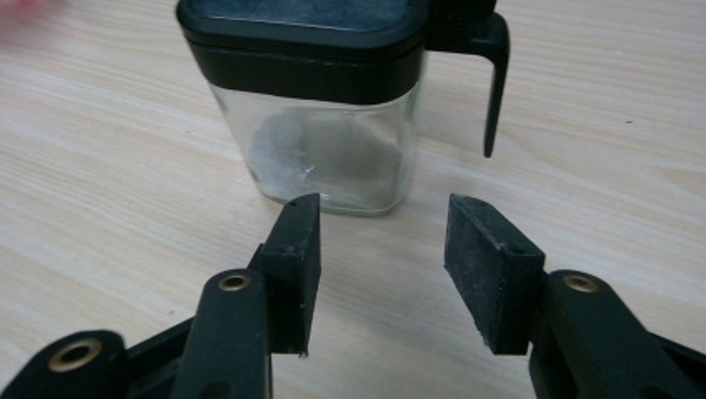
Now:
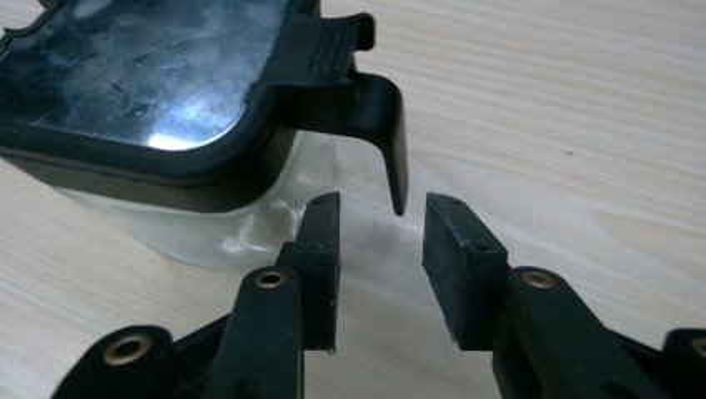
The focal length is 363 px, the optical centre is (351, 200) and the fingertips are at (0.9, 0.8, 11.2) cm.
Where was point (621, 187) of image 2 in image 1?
[682, 148]
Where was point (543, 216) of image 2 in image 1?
[611, 171]
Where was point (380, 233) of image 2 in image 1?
[460, 183]
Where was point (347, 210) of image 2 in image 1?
[427, 166]
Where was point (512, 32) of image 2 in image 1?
[561, 29]
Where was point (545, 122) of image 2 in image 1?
[602, 98]
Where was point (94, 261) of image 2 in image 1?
[200, 205]
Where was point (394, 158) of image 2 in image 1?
[504, 77]
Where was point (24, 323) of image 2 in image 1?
[141, 253]
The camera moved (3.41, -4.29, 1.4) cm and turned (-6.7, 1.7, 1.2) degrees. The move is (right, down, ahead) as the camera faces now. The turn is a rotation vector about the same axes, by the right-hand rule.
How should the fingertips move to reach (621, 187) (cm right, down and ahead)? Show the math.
Match in image 1: (682, 148)
Lens distortion: small
Corrected for the turn = (682, 148) rotated by (6.7, -1.7, -1.2) degrees = (669, 99)
Shift in y = 99 - 187 = -88 px
Pixels from centre = 99 - 200 = -101 px
Depth = (focal length * move down - pixels from centre * move ahead) / shift = (363 * (-4.29) - (-101) * 1.4) / (-88) = (-1557.27 - (-141.4)) / (-88) = -1415.87 / (-88) = 16.1 cm
Right of the camera: about 12.2 cm
Down from the camera: about -0.6 cm
Offset = (right, down, depth) - fingertips = (12.2, -0.6, 16.1) - (0.9, 0.8, 11.2) = (11.3, -1.4, 4.9) cm
If I closed now, would that point be between the fingertips? no
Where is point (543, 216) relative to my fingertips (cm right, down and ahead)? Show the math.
Match in image 1: (611, 171)
Lens distortion: small
Corrected for the turn = (611, 171) rotated by (6.7, -1.7, -1.2) degrees = (598, 123)
Shift in y = 123 - 216 = -93 px
Pixels from centre = 123 - 200 = -77 px
Depth = (focal length * move down - pixels from centre * move ahead) / shift = (363 * (-4.29) - (-77) * 1.4) / (-93) = (-1557.27 - (-107.8)) / (-93) = -1449.47 / (-93) = 15.6 cm
Right of the camera = (x - centre x) * depth / focal length = (543 - 351) * 15.6 / 363 = 8.3 cm
Down from the camera = (y - centre y) * depth / focal length = (216 - 200) * 15.6 / 363 = 0.7 cm
Offset = (right, down, depth) - fingertips = (8.3, 0.7, 15.6) - (0.9, 0.8, 11.2) = (7.4, -0.1, 4.4) cm
If I closed now, would that point be between the fingertips? no
